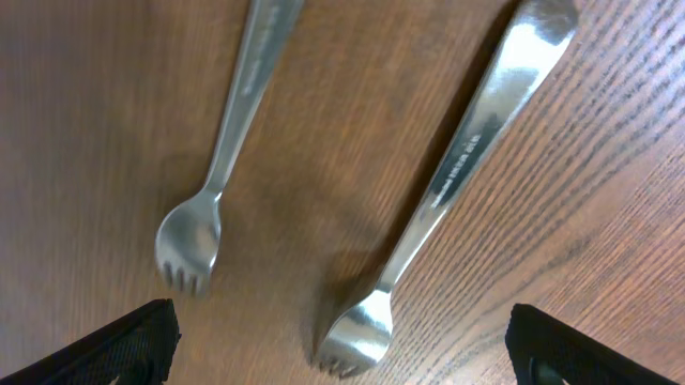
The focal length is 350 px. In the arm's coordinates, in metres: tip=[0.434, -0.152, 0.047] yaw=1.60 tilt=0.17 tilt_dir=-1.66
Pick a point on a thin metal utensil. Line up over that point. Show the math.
Thin metal utensil: pixel (188, 234)
Going straight down, the gripper lands at: (361, 224)
Error right in the image: about -0.078 m
Error up in the image: about -0.013 m
Image right, in the arm's axes = (cos(yaw), sin(yaw)) = (cos(1.60), sin(1.60)) = (-0.029, 1.000)
Image up, in the arm's axes = (-sin(yaw), cos(yaw)) = (-1.000, -0.029)
Move = error right * image right + error up * image up = -0.078 * (-0.029, 1.000) + (-0.013) * (-1.000, -0.029) = (0.015, -0.078) m
Target = tip + move = (0.434, -0.152) + (0.015, -0.078) = (0.449, -0.230) m
Length of the move = sqrt(0.015^2 + (-0.078)^2) = 0.079 m
Already lined up (within 0.02 m)? 0.079 >= 0.02, so no
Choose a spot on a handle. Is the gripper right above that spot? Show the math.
Handle: pixel (541, 30)
Going straight down, the gripper lands at: (361, 224)
Error right in the image: about 0.052 m
Error up in the image: about 0.074 m
Image right, in the arm's axes = (cos(yaw), sin(yaw)) = (cos(1.60), sin(1.60)) = (-0.029, 1.000)
Image up, in the arm's axes = (-sin(yaw), cos(yaw)) = (-1.000, -0.029)
Move = error right * image right + error up * image up = 0.052 * (-0.029, 1.000) + 0.074 * (-1.000, -0.029) = (-0.076, 0.050) m
Target = tip + move = (0.434, -0.152) + (-0.076, 0.050) = (0.358, -0.102) m
Length of the move = sqrt((-0.076)^2 + 0.050^2) = 0.091 m
Lined up (within 0.02 m)? 0.091 >= 0.02, so no
